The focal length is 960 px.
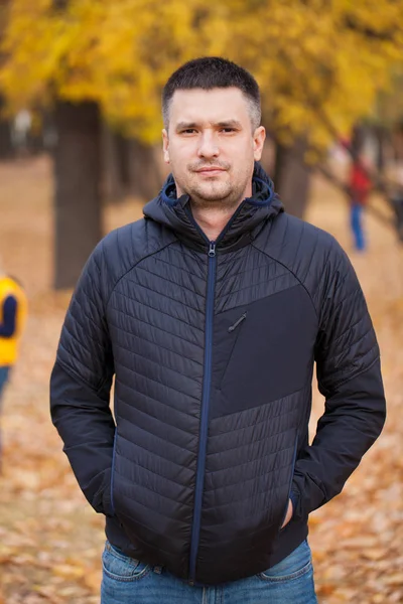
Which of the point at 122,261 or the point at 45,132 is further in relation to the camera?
the point at 45,132

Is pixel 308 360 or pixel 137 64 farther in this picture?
pixel 137 64

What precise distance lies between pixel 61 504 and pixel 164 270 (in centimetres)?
462

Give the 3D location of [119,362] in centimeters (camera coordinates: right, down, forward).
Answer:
(-23, 17, 271)

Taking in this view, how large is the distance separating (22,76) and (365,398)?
453 inches

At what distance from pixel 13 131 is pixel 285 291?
6636 cm

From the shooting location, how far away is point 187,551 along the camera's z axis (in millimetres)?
2566

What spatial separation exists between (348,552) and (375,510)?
25.6 inches

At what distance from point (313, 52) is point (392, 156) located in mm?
51468

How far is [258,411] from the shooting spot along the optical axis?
260 centimetres

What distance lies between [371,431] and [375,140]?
210 ft

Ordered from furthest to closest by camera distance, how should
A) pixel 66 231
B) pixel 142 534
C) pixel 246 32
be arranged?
pixel 66 231, pixel 246 32, pixel 142 534

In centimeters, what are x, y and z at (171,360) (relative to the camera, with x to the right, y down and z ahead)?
(-8, 16, 262)

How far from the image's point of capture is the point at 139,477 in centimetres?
262

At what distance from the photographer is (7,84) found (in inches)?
549

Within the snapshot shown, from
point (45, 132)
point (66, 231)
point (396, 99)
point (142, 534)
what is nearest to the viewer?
point (142, 534)

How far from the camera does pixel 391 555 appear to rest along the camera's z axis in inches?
215

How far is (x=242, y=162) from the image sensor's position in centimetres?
271

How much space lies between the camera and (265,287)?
2.67 m

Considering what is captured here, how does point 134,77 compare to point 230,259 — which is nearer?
point 230,259

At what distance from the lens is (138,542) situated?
264cm

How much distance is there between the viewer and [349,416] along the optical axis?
2738 millimetres

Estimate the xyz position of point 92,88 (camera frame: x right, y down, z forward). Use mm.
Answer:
(-1499, -2936, 13219)
